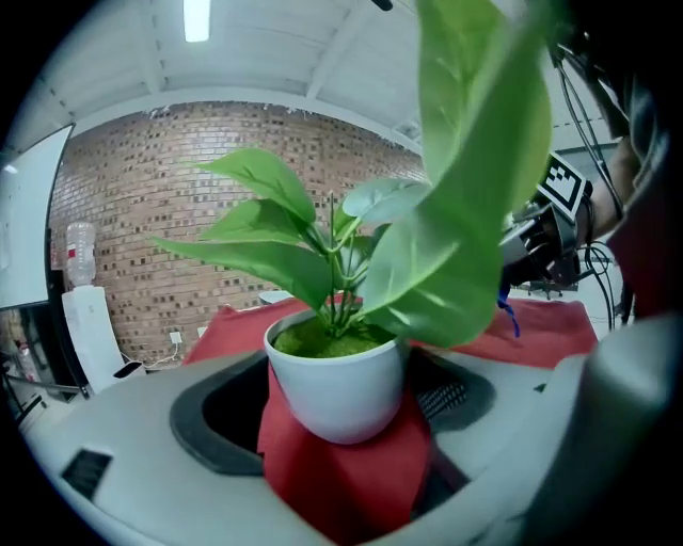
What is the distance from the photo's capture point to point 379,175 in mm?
2046

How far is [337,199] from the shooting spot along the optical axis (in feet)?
5.615
